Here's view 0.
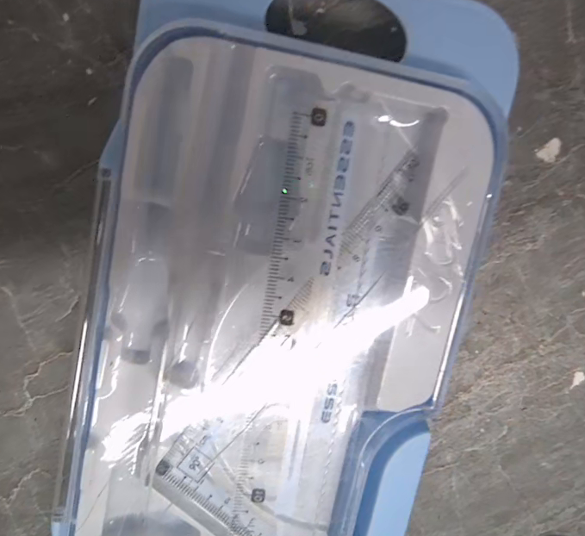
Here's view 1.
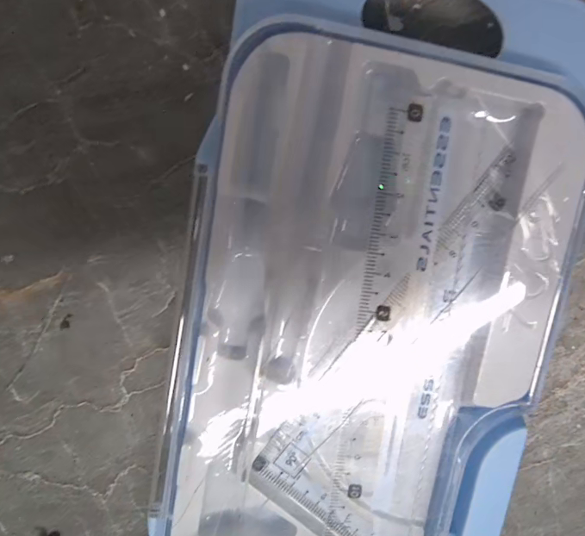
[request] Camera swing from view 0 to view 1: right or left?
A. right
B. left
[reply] B.
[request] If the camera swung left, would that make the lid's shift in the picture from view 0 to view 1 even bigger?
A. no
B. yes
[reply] B.
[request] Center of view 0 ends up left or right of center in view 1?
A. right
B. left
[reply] A.
